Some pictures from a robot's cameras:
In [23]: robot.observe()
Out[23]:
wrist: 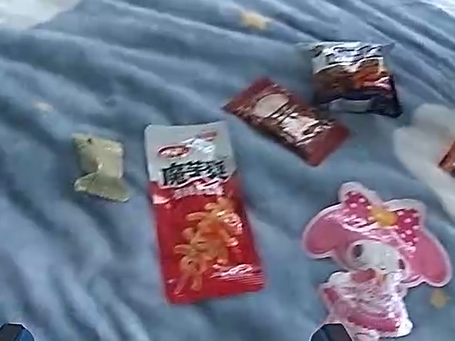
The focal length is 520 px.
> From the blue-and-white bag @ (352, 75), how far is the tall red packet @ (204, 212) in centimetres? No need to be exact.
Roughly 17 cm.
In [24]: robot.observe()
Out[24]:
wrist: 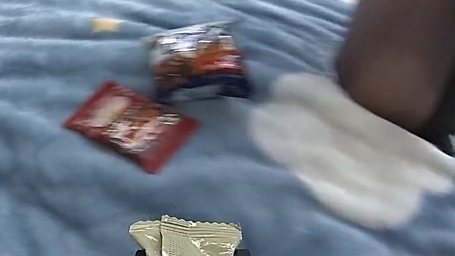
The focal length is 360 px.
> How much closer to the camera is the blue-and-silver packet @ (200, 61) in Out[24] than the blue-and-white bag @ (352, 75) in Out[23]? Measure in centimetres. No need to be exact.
13 cm.
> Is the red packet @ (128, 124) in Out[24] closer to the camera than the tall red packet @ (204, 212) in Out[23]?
Yes.
